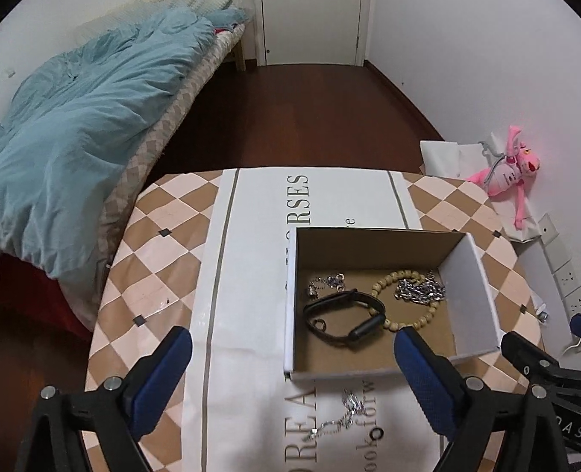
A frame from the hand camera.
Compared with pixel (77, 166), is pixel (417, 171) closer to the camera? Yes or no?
no
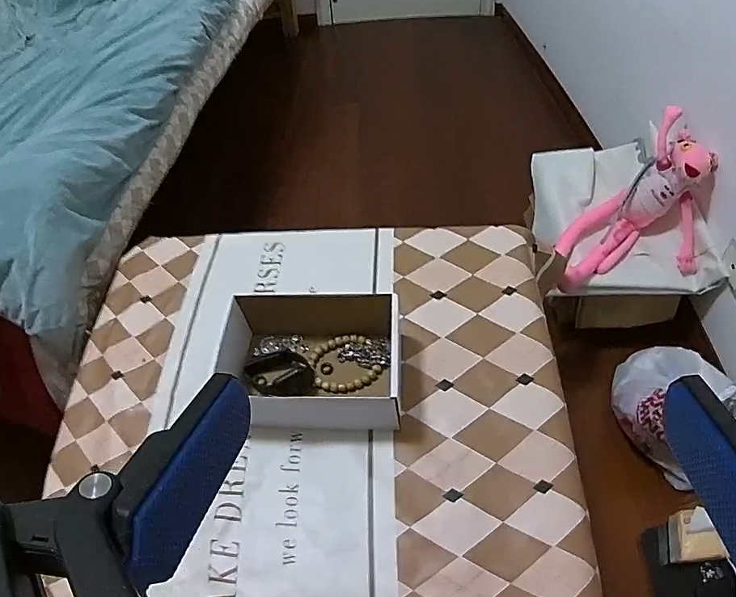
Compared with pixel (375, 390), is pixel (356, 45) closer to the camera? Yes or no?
no
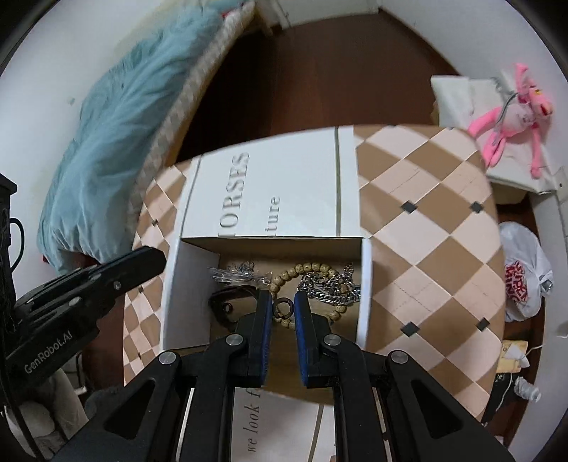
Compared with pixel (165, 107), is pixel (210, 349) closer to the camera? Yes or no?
yes
